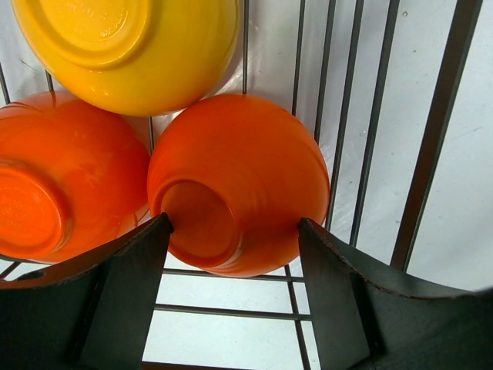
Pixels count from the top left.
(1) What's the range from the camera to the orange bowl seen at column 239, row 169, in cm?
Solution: 13.6 cm.
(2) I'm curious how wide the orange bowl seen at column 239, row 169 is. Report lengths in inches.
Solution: 3.4 in.
